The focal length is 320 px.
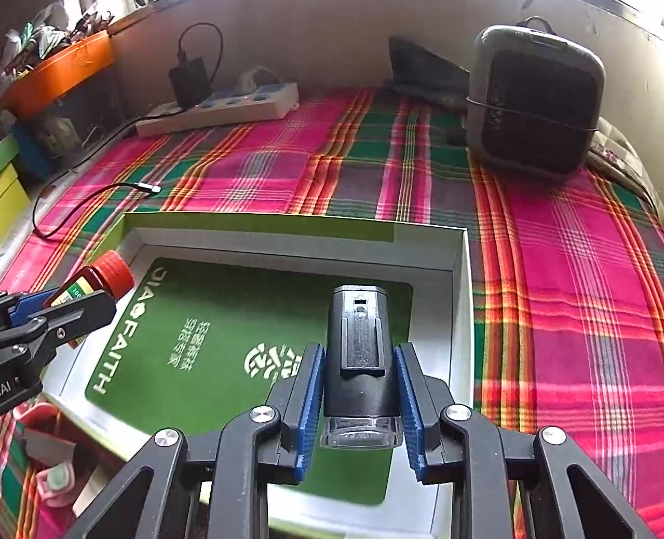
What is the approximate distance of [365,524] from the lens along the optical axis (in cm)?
10.3

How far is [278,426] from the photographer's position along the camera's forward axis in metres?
0.077

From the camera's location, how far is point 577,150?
0.197m

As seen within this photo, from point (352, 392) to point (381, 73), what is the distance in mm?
427

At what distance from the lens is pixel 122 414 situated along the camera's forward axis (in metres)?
0.140

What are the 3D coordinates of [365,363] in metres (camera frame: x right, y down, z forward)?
(0.011, 0.032, 0.107)

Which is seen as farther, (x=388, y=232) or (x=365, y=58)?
(x=365, y=58)

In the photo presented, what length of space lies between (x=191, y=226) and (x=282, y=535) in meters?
0.189

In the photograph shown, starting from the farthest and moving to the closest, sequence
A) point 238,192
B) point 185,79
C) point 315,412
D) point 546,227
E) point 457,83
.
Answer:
point 185,79 → point 457,83 → point 238,192 → point 546,227 → point 315,412

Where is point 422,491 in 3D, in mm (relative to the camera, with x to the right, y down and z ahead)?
(37, 96, 110)

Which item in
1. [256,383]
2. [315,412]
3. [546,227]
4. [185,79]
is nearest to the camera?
[315,412]

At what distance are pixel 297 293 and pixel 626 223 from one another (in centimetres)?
29.6

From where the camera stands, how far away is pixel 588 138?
0.186 metres

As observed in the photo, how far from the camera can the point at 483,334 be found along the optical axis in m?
0.156

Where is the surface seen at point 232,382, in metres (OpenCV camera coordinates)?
(-0.052, 0.058, 0.153)

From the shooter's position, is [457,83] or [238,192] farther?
[457,83]

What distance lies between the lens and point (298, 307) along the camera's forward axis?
178 millimetres

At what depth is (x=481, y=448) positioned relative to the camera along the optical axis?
0.061m

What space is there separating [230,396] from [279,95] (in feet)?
1.147

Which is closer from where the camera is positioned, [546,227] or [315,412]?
[315,412]

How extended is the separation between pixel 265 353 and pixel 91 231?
258 millimetres

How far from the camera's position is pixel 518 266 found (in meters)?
0.180

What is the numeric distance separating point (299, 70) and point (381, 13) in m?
0.148
